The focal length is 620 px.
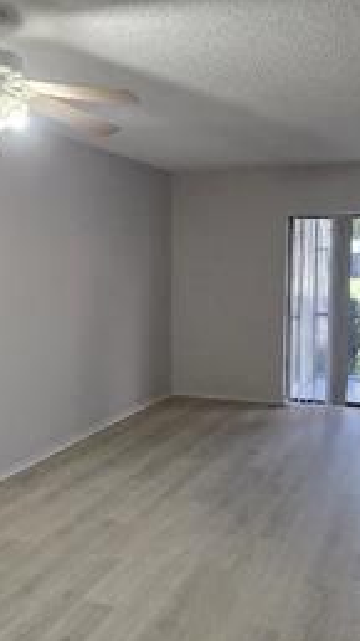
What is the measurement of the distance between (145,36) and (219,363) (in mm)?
4137

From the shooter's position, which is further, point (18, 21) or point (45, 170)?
point (45, 170)

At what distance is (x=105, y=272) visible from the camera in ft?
17.2

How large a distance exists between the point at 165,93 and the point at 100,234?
1846 mm

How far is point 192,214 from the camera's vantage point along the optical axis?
636cm

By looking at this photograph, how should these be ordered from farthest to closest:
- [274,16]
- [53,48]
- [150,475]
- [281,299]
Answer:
1. [281,299]
2. [150,475]
3. [53,48]
4. [274,16]

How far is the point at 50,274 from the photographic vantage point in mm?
4537

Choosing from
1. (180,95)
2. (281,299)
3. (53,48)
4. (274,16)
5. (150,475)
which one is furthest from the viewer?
(281,299)

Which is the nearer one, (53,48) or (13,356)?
(53,48)

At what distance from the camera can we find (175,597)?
2633 millimetres

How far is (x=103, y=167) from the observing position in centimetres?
514

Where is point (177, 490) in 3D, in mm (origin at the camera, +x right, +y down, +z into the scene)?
(-11, 1084, 3896)

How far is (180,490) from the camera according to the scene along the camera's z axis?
389cm

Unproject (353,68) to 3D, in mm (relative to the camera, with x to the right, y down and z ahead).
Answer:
(844, -1213, 3003)

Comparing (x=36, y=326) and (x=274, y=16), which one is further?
(x=36, y=326)

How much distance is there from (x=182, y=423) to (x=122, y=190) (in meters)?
2.12

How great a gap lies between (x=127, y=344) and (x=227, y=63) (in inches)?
124

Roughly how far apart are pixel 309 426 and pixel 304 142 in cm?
238

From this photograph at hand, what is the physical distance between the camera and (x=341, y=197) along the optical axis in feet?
19.1

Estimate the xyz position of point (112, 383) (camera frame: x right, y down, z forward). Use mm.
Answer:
(-583, 566, 5478)

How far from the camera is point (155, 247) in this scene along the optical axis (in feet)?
20.1

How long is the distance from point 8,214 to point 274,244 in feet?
9.37

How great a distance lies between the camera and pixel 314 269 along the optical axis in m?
6.25
